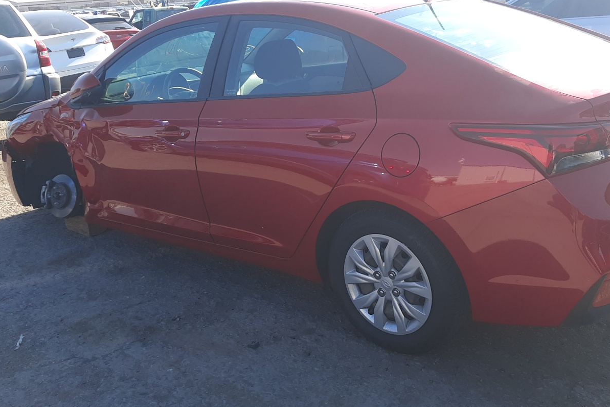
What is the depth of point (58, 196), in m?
3.948
